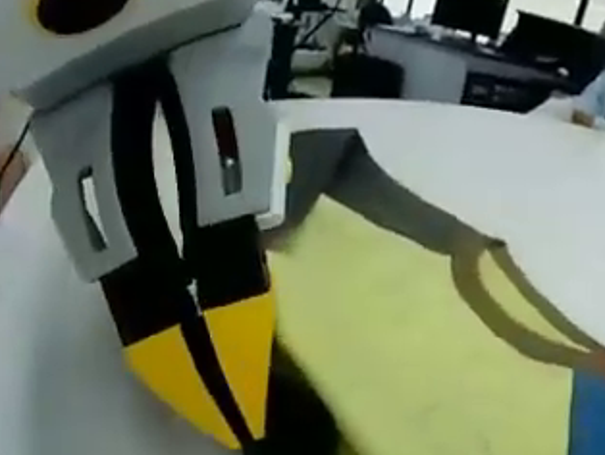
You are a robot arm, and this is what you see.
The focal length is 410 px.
1. Could you estimate how far point (197, 438) is from the camera?
161 millimetres
2. For this image, determine the depth of point (197, 226).
116 millimetres
3. Which has the larger distance to the camera, point (315, 0) or point (573, 249)?
point (315, 0)
4. what depth is point (245, 85) at
117 millimetres
5. What's the camera depth reading for point (345, 110)?
579 millimetres
6. How far apart are point (573, 249) and point (197, 438) in real space, point to point?
322 millimetres
7. Give the depth of point (436, 309) relative to the camera.
216 millimetres
